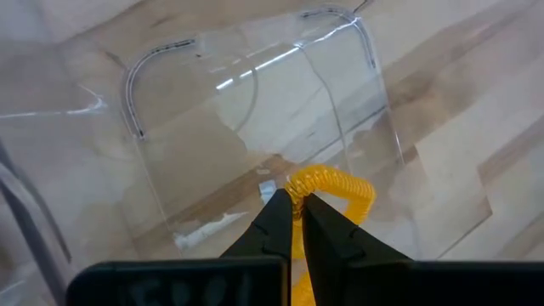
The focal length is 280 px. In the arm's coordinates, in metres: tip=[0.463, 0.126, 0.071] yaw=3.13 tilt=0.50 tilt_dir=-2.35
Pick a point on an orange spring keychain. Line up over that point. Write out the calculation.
Orange spring keychain: pixel (334, 184)
Where the gripper would land: (260, 189)
Gap right in the picture ≈ 0.014 m
Gap up in the picture ≈ 0.008 m
Picture right, in the arm's axes = (cos(yaw), sin(yaw)) = (cos(3.13), sin(3.13)) = (-1.000, 0.012)
Picture up, in the arm's axes = (-sin(yaw), cos(yaw)) = (-0.012, -1.000)
Move = gap right × picture right + gap up × picture up = 0.014 × (-1.000, 0.012) + 0.008 × (-0.012, -1.000) = (-0.014, -0.008) m
Goal = tip + move = (0.463, 0.126) + (-0.014, -0.008) = (0.449, 0.118) m
Length of the move = √((-0.014)² + (-0.008)²) = 0.016 m
Lined up already (within 0.02 m)? 0.016 < 0.02, so yes
